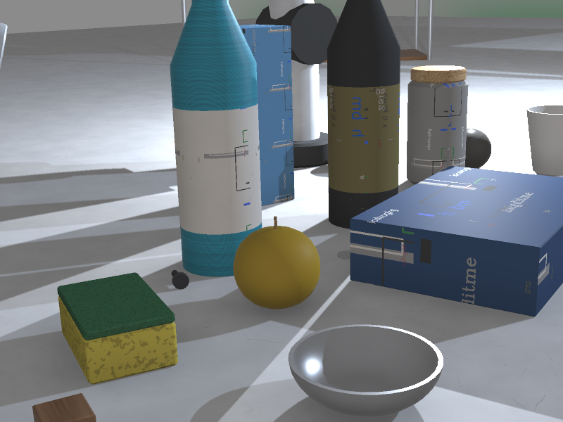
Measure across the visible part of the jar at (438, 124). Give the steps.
Physical span ≈ 7.2 cm
Endpoints: (407, 124), (466, 125)
Span in the image = √((466 − 407)² + (125 − 124)²) = 59 px
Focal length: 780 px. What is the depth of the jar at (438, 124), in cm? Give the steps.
Depth = focal length × physical span ÷ span in the image = 780 × 7.2 ÷ 59 = 95.2 cm
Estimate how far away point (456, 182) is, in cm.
78.4
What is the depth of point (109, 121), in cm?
156.4
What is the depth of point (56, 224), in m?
0.880
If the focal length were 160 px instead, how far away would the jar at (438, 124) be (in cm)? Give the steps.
Depth = focal length × physical span ÷ span in the image = 160 × 7.2 ÷ 59 = 19.5 cm
